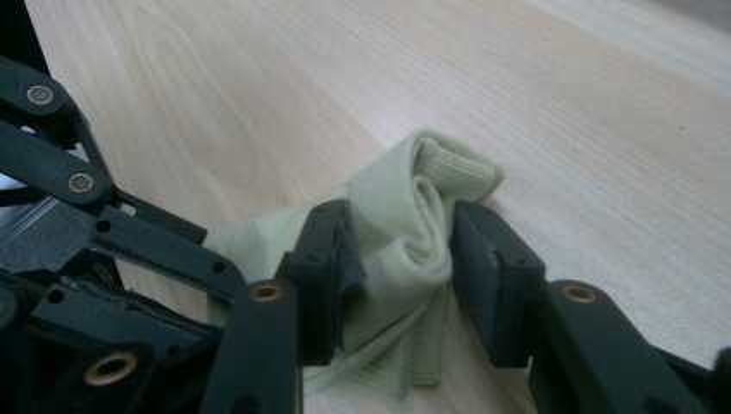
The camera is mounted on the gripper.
Need the closer of the spot at (342, 104) and the spot at (671, 245) to the camera. Answer: the spot at (671, 245)
Depth to the spot at (181, 325), please. Answer: 9.4 centimetres
How far away from the viewer does the spot at (159, 28) sit? Answer: 21.4 centimetres
Work out whether the spot at (690, 240) or the spot at (407, 18) is the more distant one. Answer: the spot at (407, 18)
I need to know if the spot at (611, 159) is closer than 5 centimetres to the camera. (yes/no) Answer: no
Length of the straight line joining the spot at (342, 104) and the spot at (671, 245)? Answer: 11.7 centimetres
